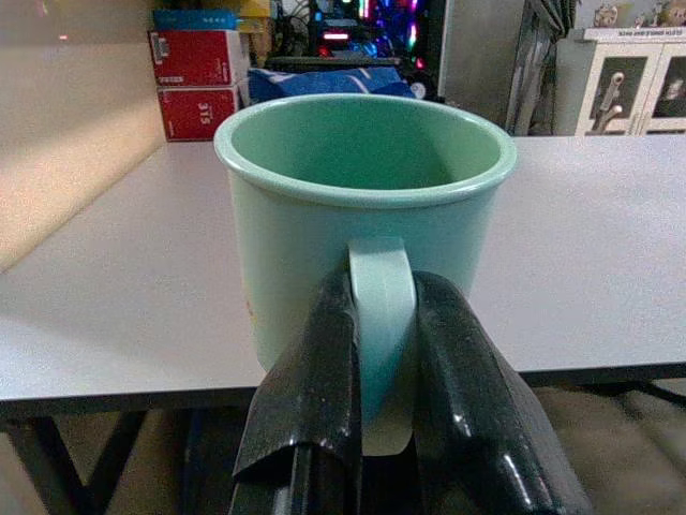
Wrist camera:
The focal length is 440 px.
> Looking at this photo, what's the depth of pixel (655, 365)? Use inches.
11.8 in
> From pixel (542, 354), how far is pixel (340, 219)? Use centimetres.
27.0 cm
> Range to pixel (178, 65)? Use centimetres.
83.8 cm
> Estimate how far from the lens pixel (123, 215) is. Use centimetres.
53.0 cm
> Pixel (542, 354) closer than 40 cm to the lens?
yes
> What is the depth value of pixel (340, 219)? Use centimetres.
9.0 cm
